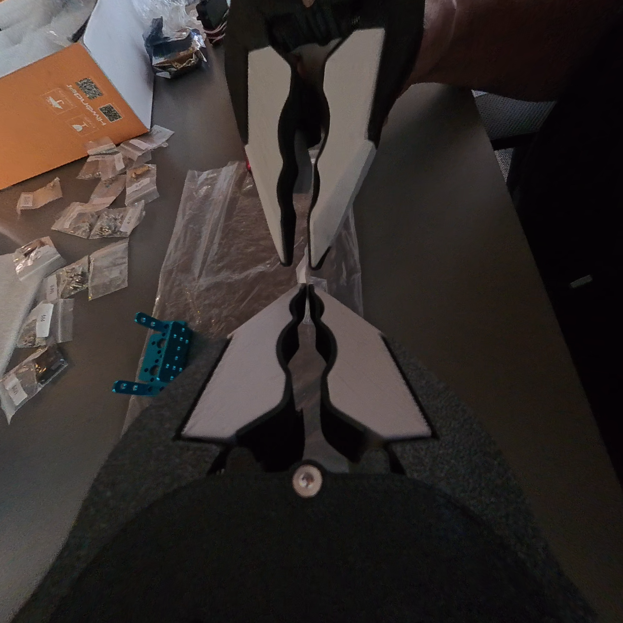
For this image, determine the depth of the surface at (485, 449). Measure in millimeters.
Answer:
61 mm.
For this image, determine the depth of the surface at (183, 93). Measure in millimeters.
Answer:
348 mm.
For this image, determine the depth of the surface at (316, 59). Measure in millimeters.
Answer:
137 mm.
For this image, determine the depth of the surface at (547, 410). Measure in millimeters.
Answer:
144 mm.
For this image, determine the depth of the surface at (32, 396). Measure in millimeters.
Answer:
211 mm.
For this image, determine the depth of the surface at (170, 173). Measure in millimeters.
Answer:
290 mm.
